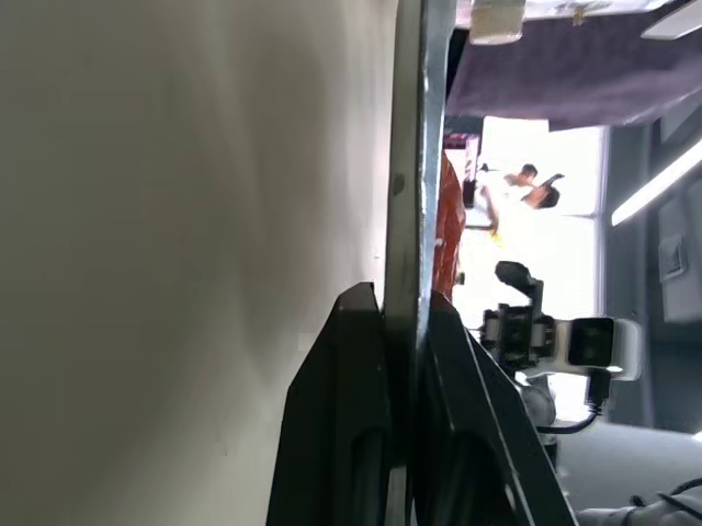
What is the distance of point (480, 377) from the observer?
0.063 metres

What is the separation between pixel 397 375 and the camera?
0.067m

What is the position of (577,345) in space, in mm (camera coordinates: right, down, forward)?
(188, 67, 355)

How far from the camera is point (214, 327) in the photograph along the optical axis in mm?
98

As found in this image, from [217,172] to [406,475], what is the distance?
7.3cm

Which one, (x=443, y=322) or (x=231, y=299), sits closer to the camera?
(x=443, y=322)

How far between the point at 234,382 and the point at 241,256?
3.2 centimetres

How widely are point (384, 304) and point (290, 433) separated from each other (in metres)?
0.024

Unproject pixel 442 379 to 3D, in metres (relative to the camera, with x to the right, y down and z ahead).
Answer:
(0.013, 0.016, 0.062)

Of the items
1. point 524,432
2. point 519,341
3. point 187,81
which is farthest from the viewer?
point 519,341

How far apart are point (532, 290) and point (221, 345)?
1.091ft

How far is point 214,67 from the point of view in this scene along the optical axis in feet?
0.308

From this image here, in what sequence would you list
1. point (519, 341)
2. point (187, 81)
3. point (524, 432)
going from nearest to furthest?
point (524, 432)
point (187, 81)
point (519, 341)

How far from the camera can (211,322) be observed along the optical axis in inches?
3.84

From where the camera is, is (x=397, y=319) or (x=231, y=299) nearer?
(x=397, y=319)

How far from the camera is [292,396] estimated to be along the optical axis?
0.065 metres

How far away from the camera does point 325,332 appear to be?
2.92 inches

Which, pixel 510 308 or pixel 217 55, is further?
pixel 510 308

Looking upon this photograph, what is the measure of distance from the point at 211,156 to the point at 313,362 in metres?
0.053

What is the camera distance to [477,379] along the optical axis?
6.2cm

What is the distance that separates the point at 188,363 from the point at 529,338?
33.1cm

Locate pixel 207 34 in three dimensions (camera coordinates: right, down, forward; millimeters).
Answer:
(-30, -49, 91)

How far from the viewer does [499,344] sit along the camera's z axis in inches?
14.40
